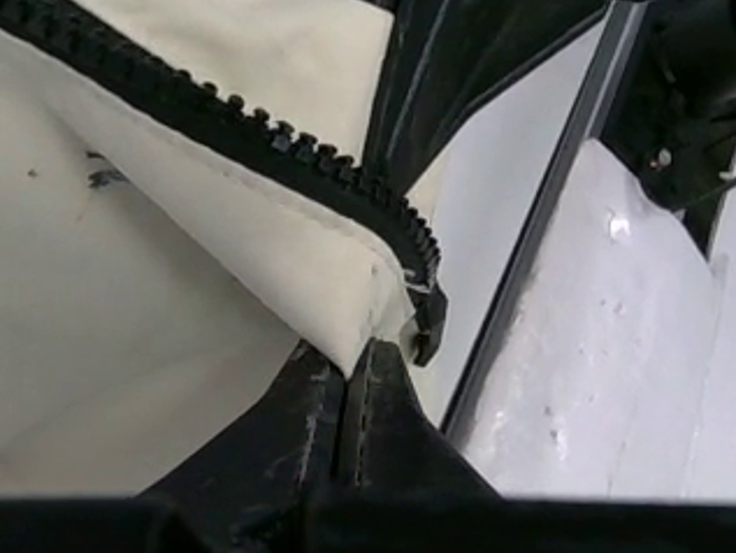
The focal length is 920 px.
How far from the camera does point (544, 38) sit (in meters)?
0.184

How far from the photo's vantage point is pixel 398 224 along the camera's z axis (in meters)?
0.142

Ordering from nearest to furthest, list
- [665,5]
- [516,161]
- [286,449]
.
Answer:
[286,449] < [516,161] < [665,5]

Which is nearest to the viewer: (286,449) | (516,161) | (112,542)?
(112,542)

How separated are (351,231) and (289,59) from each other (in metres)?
0.030

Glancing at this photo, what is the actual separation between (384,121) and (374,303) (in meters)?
0.033

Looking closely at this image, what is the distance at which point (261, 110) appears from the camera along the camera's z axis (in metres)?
0.135

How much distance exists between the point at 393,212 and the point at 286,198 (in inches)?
0.68

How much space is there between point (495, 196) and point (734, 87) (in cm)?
18.0

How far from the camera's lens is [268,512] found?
0.255ft

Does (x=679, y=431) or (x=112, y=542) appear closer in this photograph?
(x=112, y=542)

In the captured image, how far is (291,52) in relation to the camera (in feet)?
0.472

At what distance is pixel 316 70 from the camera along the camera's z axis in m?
0.145

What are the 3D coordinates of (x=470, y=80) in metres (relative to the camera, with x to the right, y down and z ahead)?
(0.019, -0.037, 0.172)

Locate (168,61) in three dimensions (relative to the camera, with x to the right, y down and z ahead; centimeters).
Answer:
(-3.0, -3.2, 13.7)

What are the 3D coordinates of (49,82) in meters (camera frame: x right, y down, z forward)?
(-0.047, -0.029, 0.136)

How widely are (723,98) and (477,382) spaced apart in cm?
25.8

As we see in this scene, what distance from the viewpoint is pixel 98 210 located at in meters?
0.166

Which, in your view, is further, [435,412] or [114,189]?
[435,412]

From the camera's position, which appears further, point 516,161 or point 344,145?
point 516,161

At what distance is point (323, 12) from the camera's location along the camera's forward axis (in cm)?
14.6

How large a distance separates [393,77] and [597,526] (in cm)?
12.2

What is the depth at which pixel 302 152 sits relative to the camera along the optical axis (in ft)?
0.443
